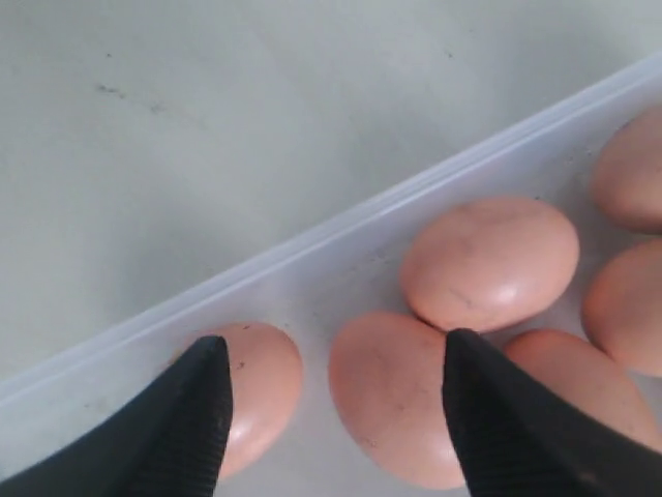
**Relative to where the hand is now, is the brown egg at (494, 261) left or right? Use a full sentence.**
From the hand's current position, the brown egg at (494, 261) is to the right.

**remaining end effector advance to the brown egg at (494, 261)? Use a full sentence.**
The axial distance from the jaws to the brown egg at (494, 261) is 3.7 cm.

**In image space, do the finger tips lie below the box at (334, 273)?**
Yes.

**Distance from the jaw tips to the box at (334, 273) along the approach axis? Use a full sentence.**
The forward distance from the fingertips along the gripper's pointing direction to the box is 8.3 cm.

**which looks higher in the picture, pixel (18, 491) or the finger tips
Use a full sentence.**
The finger tips are higher in the picture.

